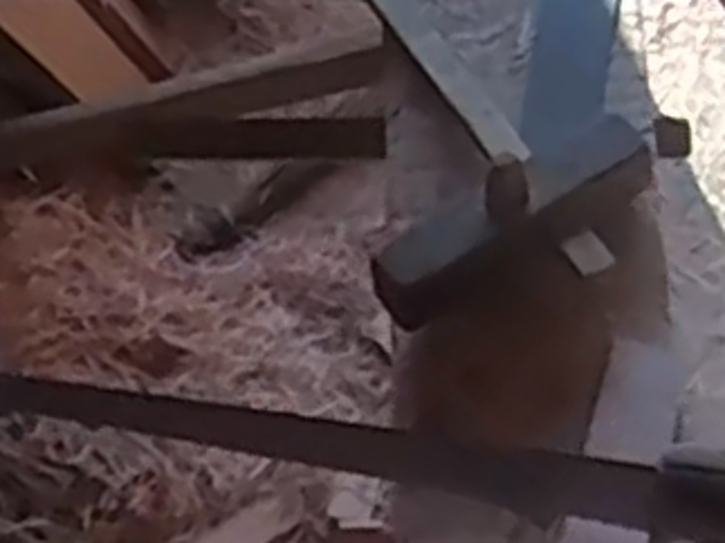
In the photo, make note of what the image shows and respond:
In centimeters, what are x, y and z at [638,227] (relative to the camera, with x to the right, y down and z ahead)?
(13.8, -2.2, 65.9)

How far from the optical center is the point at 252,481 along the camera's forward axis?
1.254m

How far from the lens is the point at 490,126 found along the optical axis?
2.192 ft

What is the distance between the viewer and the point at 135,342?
4.120 feet

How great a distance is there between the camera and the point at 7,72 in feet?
4.274

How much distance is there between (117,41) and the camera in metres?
1.403

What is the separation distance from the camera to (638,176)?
0.644 metres

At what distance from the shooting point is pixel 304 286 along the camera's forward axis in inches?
54.84

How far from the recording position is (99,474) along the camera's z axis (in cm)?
116.9

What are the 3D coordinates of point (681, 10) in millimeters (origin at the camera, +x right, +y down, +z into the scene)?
(357, -296, 1469)

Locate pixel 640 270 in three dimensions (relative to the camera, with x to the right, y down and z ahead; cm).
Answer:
(13.8, 0.0, 65.7)

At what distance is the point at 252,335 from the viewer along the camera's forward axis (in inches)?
52.61
